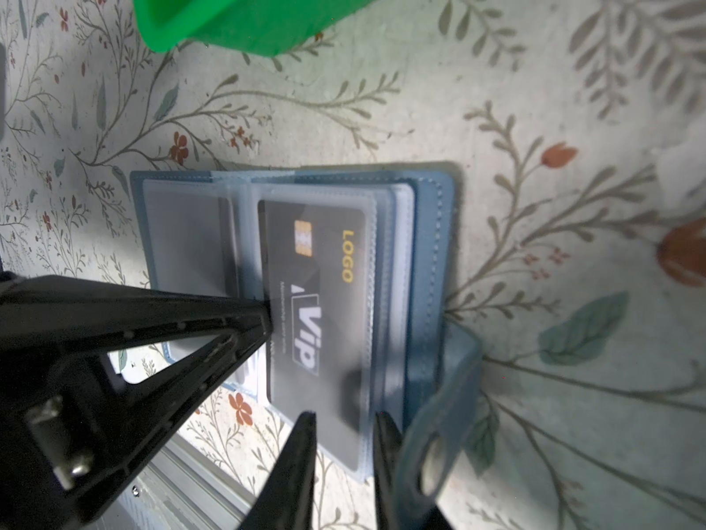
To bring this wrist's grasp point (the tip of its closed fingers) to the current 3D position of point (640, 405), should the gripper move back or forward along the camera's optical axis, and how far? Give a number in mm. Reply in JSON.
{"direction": "back", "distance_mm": 22}

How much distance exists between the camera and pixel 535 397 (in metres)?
0.085

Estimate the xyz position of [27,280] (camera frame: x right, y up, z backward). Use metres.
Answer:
(-0.113, -0.005, -0.100)

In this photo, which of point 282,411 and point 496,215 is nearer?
point 496,215

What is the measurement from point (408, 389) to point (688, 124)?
0.088 meters

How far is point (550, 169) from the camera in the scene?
73 millimetres

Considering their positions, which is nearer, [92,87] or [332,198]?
[332,198]

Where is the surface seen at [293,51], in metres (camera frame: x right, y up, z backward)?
(-0.021, 0.071, -0.104)

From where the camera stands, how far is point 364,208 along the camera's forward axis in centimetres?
8.7

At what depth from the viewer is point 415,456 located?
70 millimetres

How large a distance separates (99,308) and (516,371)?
13.0 centimetres

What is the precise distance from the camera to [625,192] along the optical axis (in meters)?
0.067

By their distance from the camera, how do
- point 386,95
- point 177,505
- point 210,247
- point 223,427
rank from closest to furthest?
point 386,95, point 210,247, point 223,427, point 177,505

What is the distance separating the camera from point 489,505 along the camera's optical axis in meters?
0.097

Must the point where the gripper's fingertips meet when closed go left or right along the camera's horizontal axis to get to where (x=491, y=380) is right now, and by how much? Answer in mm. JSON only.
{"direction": "right", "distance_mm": 45}

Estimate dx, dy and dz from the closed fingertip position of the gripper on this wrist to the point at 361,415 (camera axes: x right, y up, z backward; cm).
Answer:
(0.6, 0.1, -0.6)

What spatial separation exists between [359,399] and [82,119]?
256 millimetres

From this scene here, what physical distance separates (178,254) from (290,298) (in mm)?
78

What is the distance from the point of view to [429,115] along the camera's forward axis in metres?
0.085

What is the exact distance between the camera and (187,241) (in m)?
0.143

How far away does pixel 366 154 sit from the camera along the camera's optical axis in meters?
0.097

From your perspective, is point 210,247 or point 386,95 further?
point 210,247

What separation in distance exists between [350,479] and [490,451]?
0.064 meters

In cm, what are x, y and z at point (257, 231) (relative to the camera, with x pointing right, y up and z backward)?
(-3.8, 1.3, -11.5)

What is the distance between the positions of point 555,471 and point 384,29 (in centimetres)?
12.8

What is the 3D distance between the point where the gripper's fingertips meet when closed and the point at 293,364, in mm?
33

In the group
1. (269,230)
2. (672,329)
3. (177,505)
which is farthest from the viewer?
(177,505)
